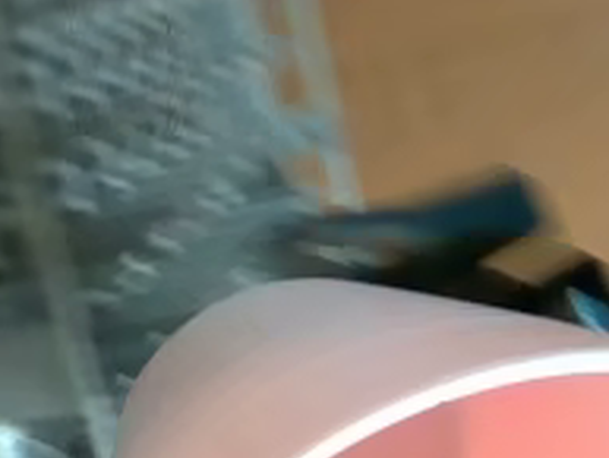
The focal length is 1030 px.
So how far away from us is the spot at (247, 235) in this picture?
Approximately 28.5 inches.
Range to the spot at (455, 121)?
About 34.5 inches from the camera.
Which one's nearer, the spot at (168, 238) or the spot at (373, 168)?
Looks like the spot at (168, 238).
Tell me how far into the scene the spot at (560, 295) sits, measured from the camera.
Looks like 11.2 inches.
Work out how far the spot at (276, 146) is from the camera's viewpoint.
Roughly 31.3 inches from the viewpoint.
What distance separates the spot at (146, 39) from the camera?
It's roughly 25.6 inches from the lens.
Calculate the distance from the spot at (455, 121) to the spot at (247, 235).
It's about 9.3 inches.
